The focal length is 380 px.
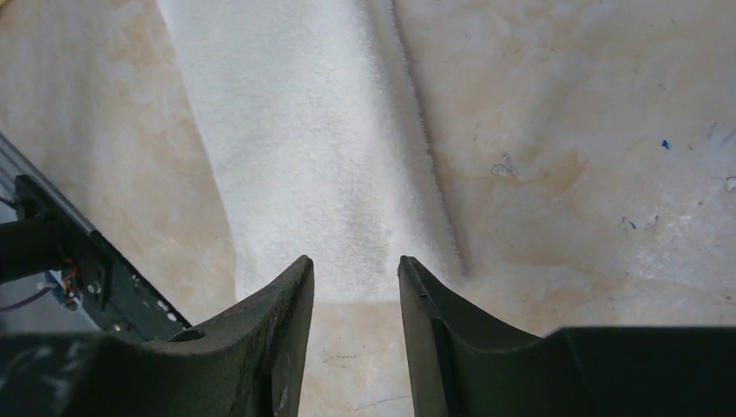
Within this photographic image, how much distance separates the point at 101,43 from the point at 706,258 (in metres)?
0.44

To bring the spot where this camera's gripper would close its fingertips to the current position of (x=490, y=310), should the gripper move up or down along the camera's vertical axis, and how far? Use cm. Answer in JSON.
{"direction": "down", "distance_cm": 3.3}

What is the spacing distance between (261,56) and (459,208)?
0.15 m

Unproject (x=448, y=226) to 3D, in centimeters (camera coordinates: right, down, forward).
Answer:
(4.3, 0.8, 20.1)

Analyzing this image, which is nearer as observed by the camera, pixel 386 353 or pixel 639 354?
pixel 639 354

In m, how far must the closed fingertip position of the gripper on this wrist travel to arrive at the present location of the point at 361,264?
0.07

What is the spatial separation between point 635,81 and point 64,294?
0.61 meters

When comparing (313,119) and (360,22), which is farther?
(313,119)

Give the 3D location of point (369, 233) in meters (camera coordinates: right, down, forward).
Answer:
(0.000, 0.012, 0.208)

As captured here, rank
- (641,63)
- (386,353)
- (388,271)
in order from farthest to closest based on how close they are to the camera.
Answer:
(386,353), (388,271), (641,63)

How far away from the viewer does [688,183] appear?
14.8 cm

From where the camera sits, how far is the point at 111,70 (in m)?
0.32

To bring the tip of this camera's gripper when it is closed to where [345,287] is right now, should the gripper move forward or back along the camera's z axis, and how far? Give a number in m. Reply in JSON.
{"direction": "forward", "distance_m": 0.075}

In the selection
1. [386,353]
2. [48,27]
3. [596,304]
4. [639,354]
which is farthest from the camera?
[48,27]

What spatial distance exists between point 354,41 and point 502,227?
0.12 m

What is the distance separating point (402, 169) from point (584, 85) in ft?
0.30

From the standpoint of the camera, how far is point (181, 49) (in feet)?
0.84

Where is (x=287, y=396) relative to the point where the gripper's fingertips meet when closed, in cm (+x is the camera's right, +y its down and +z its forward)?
(-1.6, 2.5, -5.7)

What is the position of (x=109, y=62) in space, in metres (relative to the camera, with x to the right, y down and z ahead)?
(-0.223, -0.128, 0.320)

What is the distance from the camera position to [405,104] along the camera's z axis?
19.4cm

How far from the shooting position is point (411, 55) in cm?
19.0

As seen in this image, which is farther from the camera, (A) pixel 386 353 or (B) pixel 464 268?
(A) pixel 386 353

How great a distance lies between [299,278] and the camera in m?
0.11

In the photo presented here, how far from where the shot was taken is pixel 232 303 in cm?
31.6

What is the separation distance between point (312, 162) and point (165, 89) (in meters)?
0.16

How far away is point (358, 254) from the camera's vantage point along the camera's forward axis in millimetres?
212

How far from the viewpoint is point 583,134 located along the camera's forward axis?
0.530 feet
